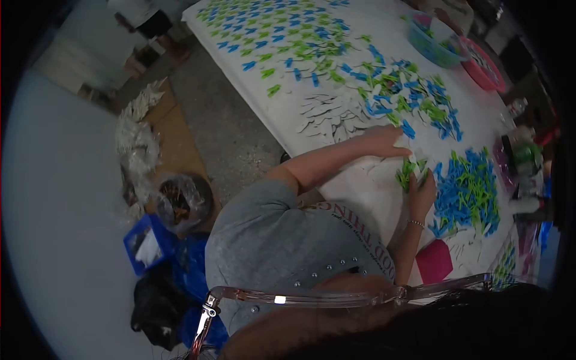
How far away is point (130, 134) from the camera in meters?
1.593

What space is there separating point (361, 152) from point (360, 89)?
0.815ft

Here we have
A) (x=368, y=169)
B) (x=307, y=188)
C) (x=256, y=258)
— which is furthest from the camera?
(x=368, y=169)

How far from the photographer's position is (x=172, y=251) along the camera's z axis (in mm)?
1103

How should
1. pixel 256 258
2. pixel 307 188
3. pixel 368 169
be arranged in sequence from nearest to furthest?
pixel 256 258
pixel 307 188
pixel 368 169

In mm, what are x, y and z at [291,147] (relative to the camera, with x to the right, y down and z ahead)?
(20, -106, 523)

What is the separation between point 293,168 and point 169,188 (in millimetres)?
1305

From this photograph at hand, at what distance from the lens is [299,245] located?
0.216m

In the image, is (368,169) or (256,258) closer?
(256,258)

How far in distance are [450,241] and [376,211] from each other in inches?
11.56

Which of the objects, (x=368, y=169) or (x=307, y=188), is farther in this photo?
(x=368, y=169)

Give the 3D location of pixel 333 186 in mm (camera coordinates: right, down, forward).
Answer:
(127, 3, 467)

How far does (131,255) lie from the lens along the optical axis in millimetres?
1155

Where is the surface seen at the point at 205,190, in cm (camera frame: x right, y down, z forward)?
(-54.8, 4.1, 121.1)

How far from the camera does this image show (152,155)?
1454mm

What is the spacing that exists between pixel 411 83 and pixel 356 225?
496 millimetres

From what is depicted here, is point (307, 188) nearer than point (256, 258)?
No

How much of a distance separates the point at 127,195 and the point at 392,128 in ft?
7.076

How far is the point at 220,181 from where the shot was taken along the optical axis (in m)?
1.334

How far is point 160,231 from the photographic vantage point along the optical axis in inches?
46.31

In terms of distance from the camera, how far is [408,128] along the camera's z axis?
42.9 centimetres

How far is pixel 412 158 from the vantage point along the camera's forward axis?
0.412 m

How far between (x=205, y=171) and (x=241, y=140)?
1.250 feet
